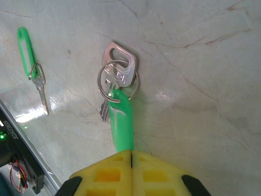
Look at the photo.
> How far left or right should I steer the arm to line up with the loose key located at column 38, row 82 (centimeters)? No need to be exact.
left 9
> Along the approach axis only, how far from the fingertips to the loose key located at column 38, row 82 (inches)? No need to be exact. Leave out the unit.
3
